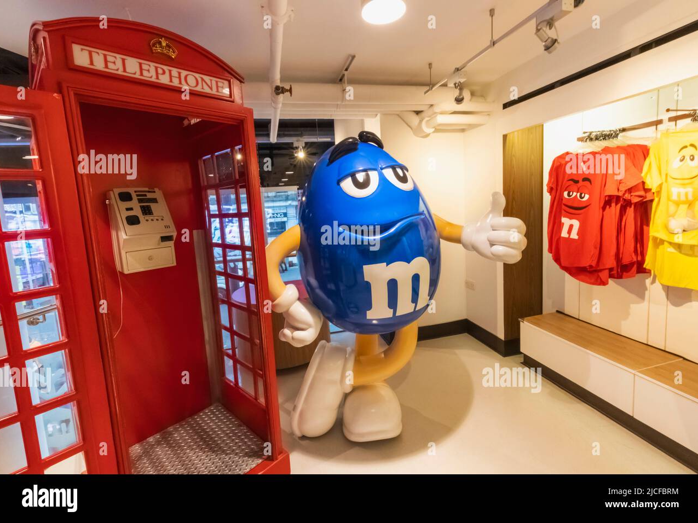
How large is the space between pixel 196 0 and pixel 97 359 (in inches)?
86.1

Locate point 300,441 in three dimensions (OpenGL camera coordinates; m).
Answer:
(-0.41, -1.52, -2.94)

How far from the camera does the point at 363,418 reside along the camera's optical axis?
279 centimetres

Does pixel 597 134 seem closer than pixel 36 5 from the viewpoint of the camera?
No

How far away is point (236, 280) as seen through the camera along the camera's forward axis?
271 centimetres

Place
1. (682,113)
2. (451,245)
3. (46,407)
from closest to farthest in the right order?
(46,407) < (682,113) < (451,245)

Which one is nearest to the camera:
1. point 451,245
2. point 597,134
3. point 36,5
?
point 36,5

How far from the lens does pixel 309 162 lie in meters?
7.39

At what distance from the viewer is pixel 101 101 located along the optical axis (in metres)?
1.67

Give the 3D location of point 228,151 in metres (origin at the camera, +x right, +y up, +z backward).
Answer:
(-0.84, 0.77, -2.44)

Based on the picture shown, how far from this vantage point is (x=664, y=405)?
97.9 inches

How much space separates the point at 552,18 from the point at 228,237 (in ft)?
8.72

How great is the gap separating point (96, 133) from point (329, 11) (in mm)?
1763

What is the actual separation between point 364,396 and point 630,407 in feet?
6.92

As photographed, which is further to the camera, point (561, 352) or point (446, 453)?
point (561, 352)

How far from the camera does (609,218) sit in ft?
9.86

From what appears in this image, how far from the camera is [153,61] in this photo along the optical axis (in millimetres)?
1795

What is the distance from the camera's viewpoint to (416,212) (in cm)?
230

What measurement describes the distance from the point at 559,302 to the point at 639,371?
58.4 inches

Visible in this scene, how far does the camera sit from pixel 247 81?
351 centimetres

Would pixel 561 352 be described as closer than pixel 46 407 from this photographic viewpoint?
No

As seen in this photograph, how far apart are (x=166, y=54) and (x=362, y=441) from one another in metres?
2.93

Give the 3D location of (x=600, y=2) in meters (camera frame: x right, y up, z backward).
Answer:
(1.79, 1.84, -2.47)
